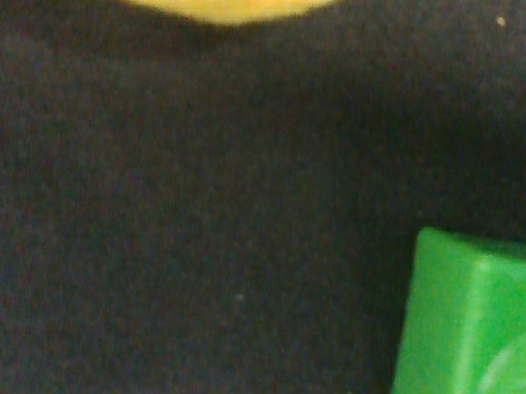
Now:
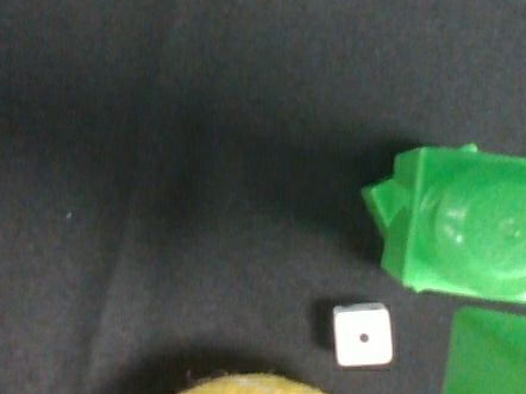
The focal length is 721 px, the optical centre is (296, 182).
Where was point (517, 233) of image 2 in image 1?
out of view
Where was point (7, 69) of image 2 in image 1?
out of view
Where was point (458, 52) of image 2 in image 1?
out of view
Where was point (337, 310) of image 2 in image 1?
out of view
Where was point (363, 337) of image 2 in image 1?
out of view
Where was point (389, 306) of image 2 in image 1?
out of view
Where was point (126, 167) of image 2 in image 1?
out of view
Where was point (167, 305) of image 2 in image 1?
out of view
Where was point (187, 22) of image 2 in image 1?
out of view
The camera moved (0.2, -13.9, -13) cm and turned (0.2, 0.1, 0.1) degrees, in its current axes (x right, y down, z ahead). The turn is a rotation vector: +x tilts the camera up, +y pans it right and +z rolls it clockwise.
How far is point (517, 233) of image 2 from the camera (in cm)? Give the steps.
Same point in image 1: out of view, so can't triangulate
Depth ≈ 13.6 cm
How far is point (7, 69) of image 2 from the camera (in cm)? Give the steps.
Same point in image 1: out of view, so can't triangulate
Depth ≈ 23.7 cm
